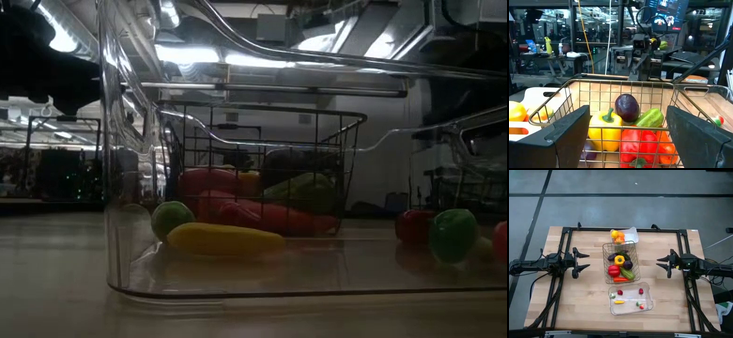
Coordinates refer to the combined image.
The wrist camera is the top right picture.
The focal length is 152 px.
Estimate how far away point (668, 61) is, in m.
1.197
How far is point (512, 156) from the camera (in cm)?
3.7
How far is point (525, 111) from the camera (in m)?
0.328
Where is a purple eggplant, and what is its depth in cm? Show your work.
Pixel: (627, 107)
Endpoints: (617, 97), (637, 118)
Apparent size = √((637 - 617)² + (118 - 97)²) = 29 px
Real size ≈ 6.7 cm
Depth = focal length × real size / apparent size = 152 × 6.7 / 29 = 35.1 cm
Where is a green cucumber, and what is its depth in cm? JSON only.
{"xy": [652, 118], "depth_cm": 36.0}
